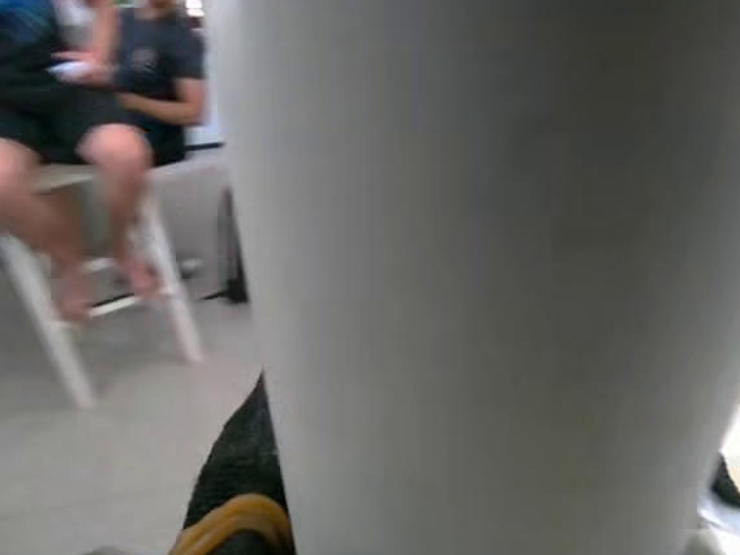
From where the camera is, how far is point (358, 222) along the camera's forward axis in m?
0.063

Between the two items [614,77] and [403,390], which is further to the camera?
[403,390]

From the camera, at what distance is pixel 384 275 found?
65 millimetres

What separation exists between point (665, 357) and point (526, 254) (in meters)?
0.025

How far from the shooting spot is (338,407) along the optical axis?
3.08 inches

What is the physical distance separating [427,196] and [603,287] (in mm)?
23

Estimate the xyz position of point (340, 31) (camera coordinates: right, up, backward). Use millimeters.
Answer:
(-3, 25, -55)

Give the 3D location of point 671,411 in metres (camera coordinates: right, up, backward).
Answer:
(0.041, -0.018, -0.070)

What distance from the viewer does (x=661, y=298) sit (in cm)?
6.2

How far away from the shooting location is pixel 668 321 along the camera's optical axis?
0.064 m

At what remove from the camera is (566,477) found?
0.242ft

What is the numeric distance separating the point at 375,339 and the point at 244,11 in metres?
0.043

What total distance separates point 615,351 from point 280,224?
46 millimetres

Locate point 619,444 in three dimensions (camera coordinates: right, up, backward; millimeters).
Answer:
(34, -23, -71)

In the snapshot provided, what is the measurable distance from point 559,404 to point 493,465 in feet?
0.045

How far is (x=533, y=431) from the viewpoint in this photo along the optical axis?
7.0 cm

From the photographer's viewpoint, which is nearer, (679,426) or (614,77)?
(614,77)

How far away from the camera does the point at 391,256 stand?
2.49 inches

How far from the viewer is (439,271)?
62mm
